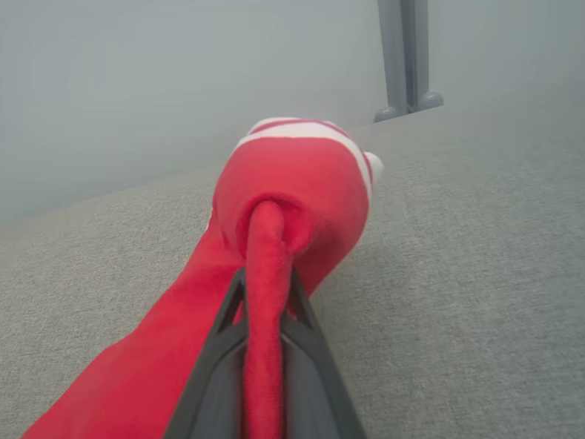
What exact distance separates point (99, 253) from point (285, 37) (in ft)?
1.441

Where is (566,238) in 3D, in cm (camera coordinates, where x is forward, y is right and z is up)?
(20.5, 14.6, -1.0)

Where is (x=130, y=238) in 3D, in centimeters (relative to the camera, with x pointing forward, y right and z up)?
(30.9, -14.2, -1.6)

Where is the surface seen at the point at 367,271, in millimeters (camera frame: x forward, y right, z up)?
(217, 43, -30)

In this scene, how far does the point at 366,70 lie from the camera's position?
61.4 centimetres

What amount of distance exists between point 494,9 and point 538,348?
568 millimetres

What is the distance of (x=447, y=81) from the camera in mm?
632

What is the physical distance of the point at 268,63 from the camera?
59.9cm

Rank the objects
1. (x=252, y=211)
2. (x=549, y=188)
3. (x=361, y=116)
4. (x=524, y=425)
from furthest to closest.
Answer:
1. (x=361, y=116)
2. (x=549, y=188)
3. (x=524, y=425)
4. (x=252, y=211)

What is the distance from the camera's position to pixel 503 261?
202mm

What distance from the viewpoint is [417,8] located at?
56.2 centimetres

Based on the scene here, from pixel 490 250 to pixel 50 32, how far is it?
2.197 feet

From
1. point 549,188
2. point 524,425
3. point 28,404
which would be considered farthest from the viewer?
point 549,188

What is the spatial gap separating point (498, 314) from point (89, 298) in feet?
0.857

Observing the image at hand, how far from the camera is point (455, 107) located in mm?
345

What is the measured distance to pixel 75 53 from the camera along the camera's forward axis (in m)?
0.574

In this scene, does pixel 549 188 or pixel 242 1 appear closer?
pixel 549 188

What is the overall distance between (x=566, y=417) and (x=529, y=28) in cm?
61.7

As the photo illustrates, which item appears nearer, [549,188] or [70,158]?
[549,188]

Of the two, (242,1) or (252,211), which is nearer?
(252,211)

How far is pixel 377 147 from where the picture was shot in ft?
1.064

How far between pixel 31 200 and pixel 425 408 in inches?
34.51

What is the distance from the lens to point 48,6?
0.528 m
